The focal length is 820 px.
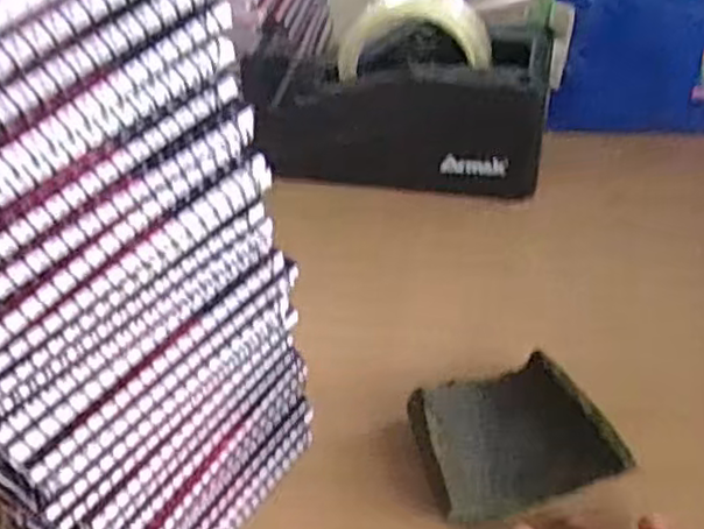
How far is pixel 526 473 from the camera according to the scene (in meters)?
0.39

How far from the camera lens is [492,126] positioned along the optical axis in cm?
52.5

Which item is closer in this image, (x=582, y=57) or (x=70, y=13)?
(x=70, y=13)

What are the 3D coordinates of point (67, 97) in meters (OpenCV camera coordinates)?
(-0.079, -0.046, 0.224)

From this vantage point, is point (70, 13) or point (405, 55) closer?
point (70, 13)

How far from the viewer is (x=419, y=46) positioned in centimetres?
52.4

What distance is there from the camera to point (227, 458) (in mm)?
374

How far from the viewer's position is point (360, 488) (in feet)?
1.40

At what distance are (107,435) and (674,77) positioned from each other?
0.41 metres

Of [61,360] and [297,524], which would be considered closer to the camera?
[61,360]

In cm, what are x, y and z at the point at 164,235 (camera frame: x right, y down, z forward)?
(-6.3, -1.0, 27.2)

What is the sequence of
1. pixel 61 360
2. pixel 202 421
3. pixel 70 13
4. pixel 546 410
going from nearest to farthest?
pixel 70 13 → pixel 61 360 → pixel 202 421 → pixel 546 410

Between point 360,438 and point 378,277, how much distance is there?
0.11 meters

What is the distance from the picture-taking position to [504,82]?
0.49 m

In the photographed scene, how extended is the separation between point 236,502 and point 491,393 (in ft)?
0.45

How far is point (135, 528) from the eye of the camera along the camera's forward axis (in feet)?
1.10

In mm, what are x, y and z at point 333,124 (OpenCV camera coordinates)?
(-12, -92, 537)

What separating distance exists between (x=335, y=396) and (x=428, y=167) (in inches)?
6.63

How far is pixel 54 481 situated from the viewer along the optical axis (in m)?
0.28

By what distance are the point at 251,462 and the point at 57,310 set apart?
0.17m

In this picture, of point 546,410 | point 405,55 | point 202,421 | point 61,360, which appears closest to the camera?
point 61,360

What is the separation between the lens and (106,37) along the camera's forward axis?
0.745 ft

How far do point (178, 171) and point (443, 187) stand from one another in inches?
12.09
